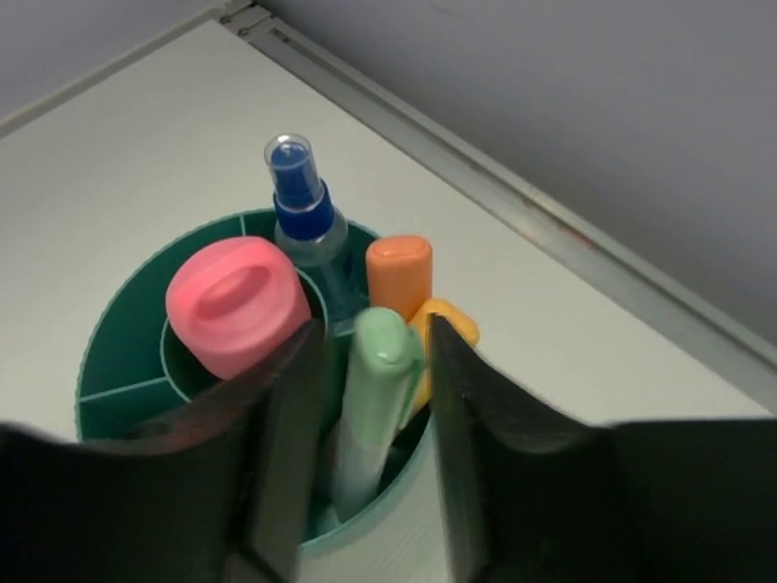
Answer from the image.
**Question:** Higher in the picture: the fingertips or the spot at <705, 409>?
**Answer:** the fingertips

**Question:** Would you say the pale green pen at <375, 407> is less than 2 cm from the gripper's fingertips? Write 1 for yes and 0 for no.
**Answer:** 0

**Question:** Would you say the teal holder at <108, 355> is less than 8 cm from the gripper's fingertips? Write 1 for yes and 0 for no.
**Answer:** 0

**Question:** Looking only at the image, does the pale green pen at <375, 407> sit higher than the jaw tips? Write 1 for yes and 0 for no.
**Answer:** 0

